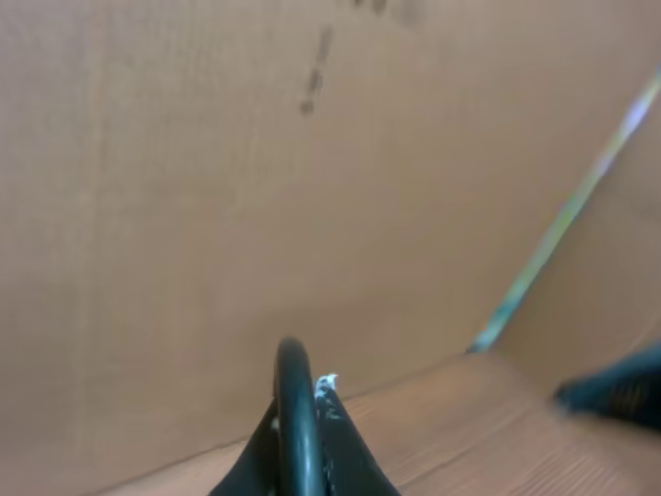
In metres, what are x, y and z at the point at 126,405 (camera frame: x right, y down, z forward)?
(-0.238, 0.183, 0.507)

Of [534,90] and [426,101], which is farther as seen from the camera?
[534,90]

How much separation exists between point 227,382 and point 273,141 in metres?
0.337

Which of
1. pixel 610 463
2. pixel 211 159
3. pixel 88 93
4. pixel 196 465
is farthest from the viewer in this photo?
pixel 610 463

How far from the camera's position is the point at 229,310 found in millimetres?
517

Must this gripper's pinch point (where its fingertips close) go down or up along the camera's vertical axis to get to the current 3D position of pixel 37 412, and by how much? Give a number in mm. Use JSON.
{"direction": "down", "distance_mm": 134}

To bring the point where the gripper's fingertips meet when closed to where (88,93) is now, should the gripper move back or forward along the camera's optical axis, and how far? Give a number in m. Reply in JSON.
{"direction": "forward", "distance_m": 0.215}

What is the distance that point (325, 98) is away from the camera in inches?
16.89

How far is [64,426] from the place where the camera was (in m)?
0.470

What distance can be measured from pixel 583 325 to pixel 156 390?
2.693 ft

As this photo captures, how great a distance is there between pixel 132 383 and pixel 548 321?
2.762 feet

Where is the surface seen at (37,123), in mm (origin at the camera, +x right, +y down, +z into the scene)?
(-205, -87, 302)

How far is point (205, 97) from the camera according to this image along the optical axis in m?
0.361

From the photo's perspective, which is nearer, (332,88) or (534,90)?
(332,88)

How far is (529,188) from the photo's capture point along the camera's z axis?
0.754 metres

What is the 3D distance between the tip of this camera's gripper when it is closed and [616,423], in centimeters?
25.6

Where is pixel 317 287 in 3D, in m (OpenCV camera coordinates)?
(-0.018, 0.051, 0.584)

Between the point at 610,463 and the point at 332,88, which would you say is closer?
the point at 332,88

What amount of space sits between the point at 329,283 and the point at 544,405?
65.9cm

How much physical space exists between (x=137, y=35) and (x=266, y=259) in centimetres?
26.4

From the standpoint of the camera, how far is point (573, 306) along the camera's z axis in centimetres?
93.3

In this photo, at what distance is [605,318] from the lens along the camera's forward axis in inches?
34.95

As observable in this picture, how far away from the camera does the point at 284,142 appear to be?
1.413 ft

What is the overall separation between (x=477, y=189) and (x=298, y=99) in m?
0.358

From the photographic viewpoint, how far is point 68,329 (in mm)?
407

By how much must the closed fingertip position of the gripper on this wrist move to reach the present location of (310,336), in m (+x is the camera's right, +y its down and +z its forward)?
(-0.025, 0.093, 0.544)

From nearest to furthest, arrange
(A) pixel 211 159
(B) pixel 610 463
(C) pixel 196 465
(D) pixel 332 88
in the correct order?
(A) pixel 211 159
(D) pixel 332 88
(C) pixel 196 465
(B) pixel 610 463
